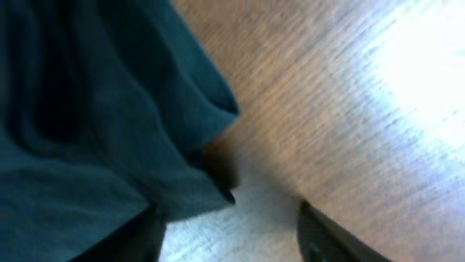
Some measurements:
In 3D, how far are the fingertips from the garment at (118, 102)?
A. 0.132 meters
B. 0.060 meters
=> B.
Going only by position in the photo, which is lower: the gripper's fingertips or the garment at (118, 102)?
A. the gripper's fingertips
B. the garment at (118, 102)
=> A.
